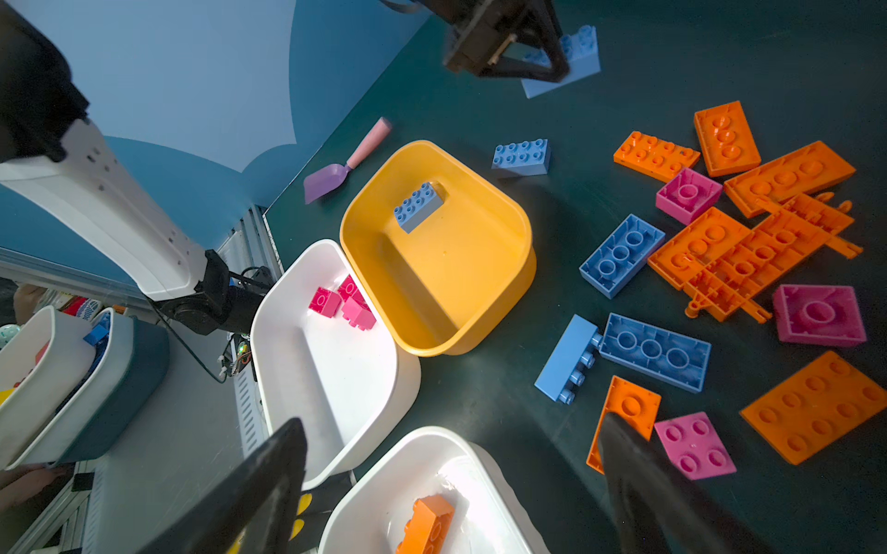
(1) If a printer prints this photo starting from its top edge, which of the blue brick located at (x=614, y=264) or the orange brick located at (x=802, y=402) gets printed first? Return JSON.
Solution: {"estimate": "the blue brick"}
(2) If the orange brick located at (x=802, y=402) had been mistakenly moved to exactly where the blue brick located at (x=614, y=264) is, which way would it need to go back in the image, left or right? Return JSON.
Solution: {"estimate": "right"}
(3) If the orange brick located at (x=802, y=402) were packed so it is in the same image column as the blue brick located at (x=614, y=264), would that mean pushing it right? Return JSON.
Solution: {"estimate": "no"}
